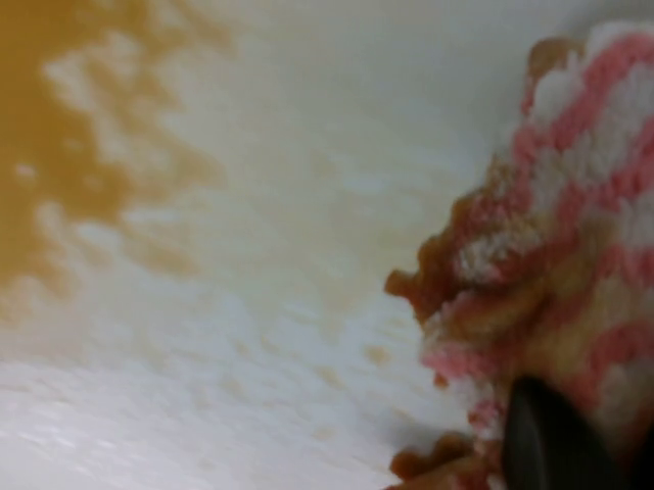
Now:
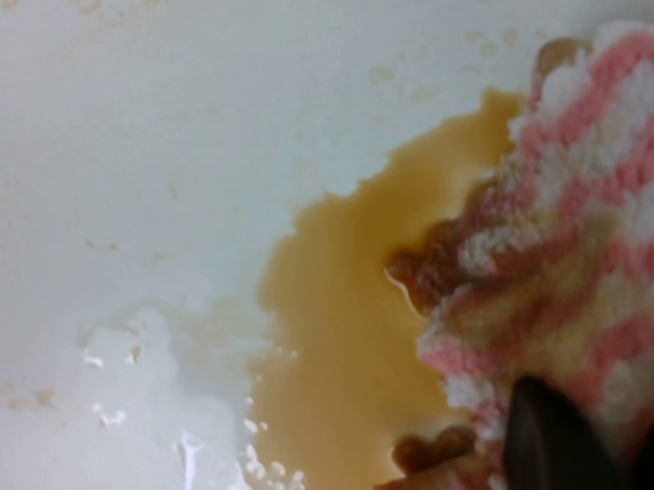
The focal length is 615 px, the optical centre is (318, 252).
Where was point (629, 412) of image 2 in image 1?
on the gripper
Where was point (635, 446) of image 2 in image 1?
on the gripper
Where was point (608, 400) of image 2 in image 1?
on the gripper
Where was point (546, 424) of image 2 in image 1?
on the gripper
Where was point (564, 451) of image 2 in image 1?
on the gripper
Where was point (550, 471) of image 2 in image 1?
on the gripper
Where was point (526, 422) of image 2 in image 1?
on the gripper
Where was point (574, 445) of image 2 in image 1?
on the gripper
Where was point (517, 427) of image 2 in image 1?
on the gripper
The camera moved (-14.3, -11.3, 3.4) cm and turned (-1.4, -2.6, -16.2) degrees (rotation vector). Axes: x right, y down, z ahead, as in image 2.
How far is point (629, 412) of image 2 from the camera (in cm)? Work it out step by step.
Same point in image 1: it moves with the camera, so can't triangulate
Depth ~ 9.8 cm
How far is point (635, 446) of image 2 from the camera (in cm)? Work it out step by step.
Same point in image 1: it moves with the camera, so can't triangulate
Depth ~ 9.5 cm
